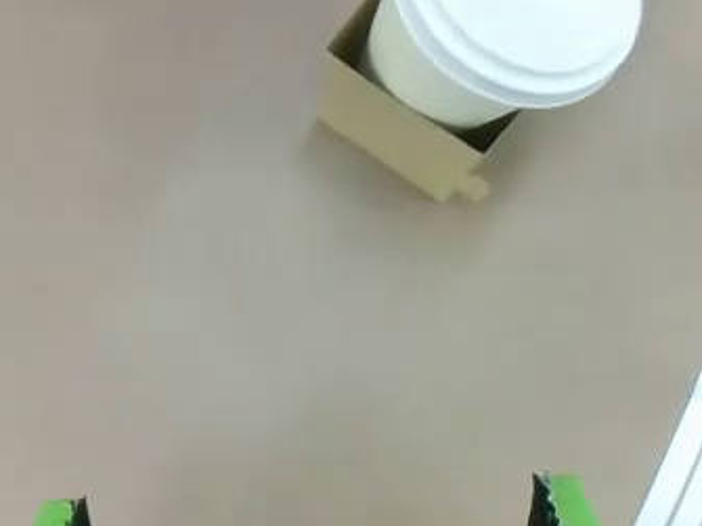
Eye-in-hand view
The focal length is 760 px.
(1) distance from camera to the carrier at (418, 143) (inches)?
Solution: In this image, the depth of the carrier at (418, 143) is roughly 13.5 inches.
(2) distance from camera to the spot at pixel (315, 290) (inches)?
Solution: In this image, the depth of the spot at pixel (315, 290) is roughly 15.7 inches.
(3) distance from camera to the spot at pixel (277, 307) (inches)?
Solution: In this image, the depth of the spot at pixel (277, 307) is roughly 15.6 inches.
